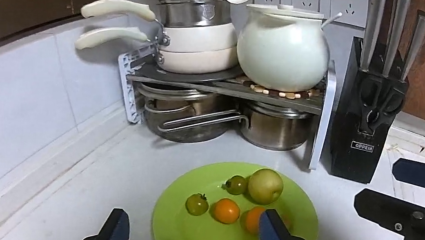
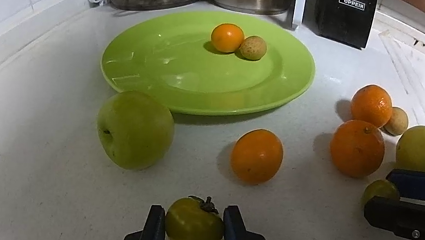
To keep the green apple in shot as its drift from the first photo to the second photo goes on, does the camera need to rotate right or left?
left
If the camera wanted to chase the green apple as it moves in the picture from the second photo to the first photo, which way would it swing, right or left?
right
